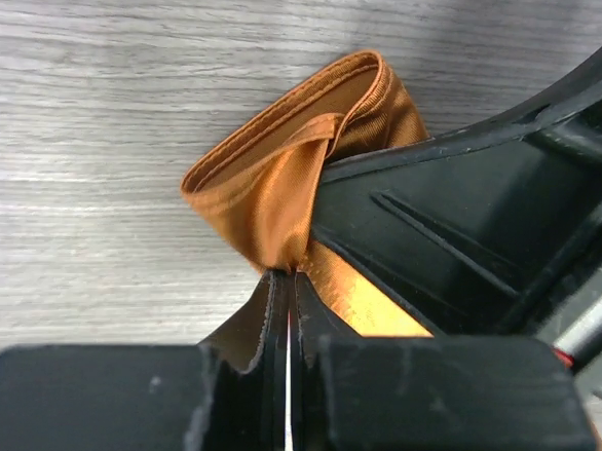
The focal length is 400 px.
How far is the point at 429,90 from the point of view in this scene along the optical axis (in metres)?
0.152

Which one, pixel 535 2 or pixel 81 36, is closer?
pixel 81 36

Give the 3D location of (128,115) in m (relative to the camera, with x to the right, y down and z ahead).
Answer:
(-0.059, -0.037, 0.136)

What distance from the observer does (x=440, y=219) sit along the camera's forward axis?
117mm

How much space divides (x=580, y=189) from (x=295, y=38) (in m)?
0.097

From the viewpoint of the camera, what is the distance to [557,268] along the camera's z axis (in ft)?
0.314

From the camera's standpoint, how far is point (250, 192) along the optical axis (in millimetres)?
138

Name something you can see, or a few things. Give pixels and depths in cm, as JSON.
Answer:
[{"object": "napkin", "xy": [274, 177], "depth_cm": 13.3}]

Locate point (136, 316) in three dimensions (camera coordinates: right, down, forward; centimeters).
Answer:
(-6.8, 3.8, 16.4)

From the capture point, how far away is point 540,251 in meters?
0.102

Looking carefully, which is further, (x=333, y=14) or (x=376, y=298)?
(x=376, y=298)

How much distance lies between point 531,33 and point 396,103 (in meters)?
0.063

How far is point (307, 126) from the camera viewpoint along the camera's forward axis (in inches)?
5.31

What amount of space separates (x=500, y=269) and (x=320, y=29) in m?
0.096

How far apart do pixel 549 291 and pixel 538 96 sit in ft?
0.165

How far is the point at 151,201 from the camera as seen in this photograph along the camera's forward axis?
0.487 ft

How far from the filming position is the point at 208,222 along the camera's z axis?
148mm

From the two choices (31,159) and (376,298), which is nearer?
(31,159)
